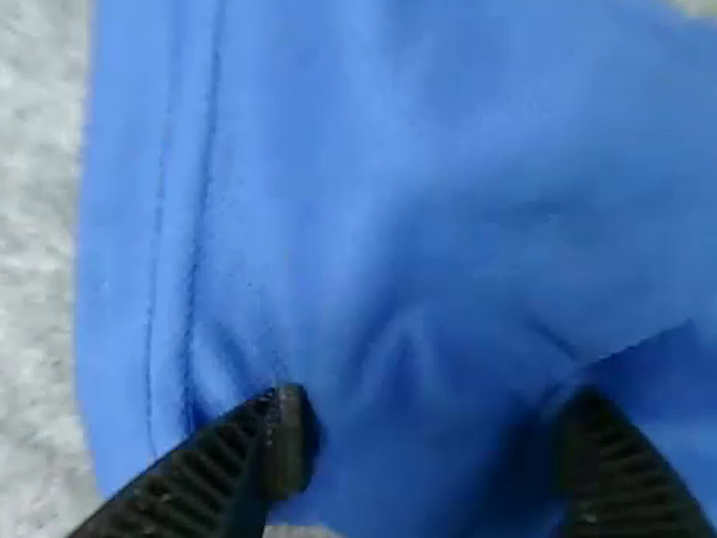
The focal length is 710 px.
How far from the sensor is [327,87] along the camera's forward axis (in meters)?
0.11

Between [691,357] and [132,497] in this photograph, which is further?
[691,357]

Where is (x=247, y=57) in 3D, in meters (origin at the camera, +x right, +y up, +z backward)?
(-0.016, 0.031, -0.106)

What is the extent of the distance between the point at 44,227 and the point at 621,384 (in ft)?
0.33

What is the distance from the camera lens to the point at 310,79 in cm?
10.7

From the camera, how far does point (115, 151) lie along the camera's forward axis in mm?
106

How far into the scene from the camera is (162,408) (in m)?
0.11

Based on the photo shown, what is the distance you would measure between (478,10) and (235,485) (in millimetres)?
78

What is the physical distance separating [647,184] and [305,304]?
0.06 metres

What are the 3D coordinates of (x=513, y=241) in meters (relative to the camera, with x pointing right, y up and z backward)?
(0.025, 0.004, -0.116)

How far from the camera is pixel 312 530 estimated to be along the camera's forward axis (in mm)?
129

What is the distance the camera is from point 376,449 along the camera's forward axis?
0.12 metres

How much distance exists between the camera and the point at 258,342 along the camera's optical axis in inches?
4.56

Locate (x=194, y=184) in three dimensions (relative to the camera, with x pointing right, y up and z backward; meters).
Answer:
(-0.025, 0.013, -0.108)

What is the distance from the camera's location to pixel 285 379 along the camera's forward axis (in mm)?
118

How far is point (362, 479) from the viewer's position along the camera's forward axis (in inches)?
4.93

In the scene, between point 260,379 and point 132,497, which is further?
point 260,379

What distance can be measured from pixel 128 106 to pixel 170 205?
16 millimetres

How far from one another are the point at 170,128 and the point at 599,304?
0.07m

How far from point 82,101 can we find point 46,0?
0.049 feet

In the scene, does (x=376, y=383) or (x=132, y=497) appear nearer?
(x=132, y=497)
